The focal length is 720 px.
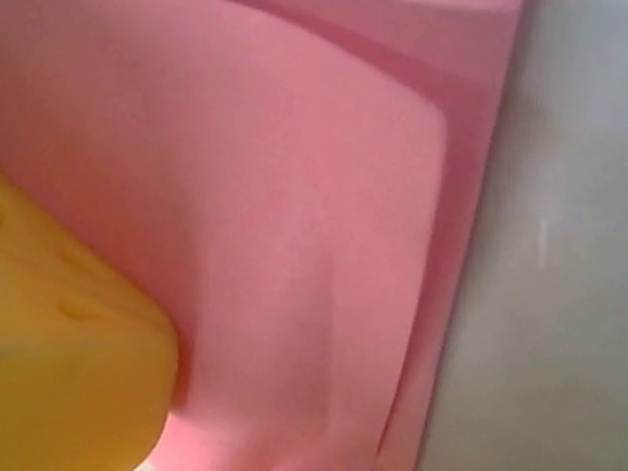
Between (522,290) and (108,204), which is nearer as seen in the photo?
(522,290)

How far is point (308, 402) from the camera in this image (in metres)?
0.08

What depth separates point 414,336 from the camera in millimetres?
71

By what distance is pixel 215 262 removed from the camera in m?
0.08

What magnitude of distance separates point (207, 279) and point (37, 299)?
2.0 centimetres

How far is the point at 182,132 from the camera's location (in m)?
0.08

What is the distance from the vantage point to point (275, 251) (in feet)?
0.25

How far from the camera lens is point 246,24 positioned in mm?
72

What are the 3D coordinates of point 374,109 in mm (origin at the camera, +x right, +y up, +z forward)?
(6, 12, 67)

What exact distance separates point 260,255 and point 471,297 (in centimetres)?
2.3

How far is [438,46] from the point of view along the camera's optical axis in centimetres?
6.3

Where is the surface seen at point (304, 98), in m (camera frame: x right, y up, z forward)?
(-0.001, 0.013, 0.071)

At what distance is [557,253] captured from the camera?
6.3 centimetres

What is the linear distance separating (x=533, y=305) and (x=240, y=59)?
0.122 feet

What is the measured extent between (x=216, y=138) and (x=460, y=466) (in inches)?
1.68

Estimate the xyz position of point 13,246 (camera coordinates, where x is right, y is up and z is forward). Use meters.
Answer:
(-0.033, -0.001, 0.078)

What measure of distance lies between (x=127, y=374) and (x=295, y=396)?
0.02m

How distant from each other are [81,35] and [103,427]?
4.4 centimetres

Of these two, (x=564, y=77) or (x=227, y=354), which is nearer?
(x=564, y=77)

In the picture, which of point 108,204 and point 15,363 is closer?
point 15,363

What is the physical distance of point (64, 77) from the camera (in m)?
0.09
